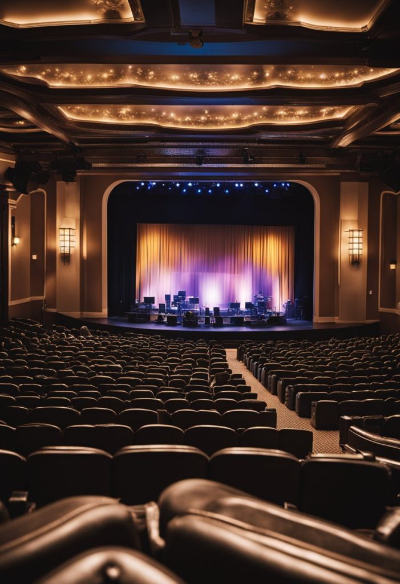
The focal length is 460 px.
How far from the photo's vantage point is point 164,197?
2214 centimetres

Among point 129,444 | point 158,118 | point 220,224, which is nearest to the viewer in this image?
point 129,444

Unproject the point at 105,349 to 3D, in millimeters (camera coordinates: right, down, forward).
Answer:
(-2306, 1418, 11352)

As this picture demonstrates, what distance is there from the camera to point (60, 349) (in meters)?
11.4

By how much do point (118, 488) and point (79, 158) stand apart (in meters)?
15.8

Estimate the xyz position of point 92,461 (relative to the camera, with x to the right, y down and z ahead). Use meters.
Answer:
(-0.59, 0.93, 2.53)

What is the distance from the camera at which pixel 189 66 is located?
10.8 meters

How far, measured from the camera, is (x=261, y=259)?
24.9 meters

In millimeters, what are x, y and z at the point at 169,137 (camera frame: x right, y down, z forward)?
(-1064, -5432, 16312)

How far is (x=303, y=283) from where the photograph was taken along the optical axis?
22797mm

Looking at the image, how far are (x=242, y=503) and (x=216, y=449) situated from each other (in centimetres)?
300

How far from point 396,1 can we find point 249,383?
25.4 ft

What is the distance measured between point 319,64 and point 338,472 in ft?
30.5

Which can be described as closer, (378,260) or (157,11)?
(157,11)

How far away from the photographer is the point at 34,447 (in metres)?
3.81

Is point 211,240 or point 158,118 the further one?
point 211,240

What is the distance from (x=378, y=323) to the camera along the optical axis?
62.8 ft

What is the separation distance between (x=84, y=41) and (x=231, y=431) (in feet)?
26.2

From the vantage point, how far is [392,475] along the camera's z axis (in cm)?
290

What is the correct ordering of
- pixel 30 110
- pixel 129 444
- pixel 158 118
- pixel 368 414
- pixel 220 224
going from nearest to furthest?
pixel 129 444, pixel 368 414, pixel 30 110, pixel 158 118, pixel 220 224

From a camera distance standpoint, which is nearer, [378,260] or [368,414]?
[368,414]

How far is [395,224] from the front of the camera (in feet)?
62.8

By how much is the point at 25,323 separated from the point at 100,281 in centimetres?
420
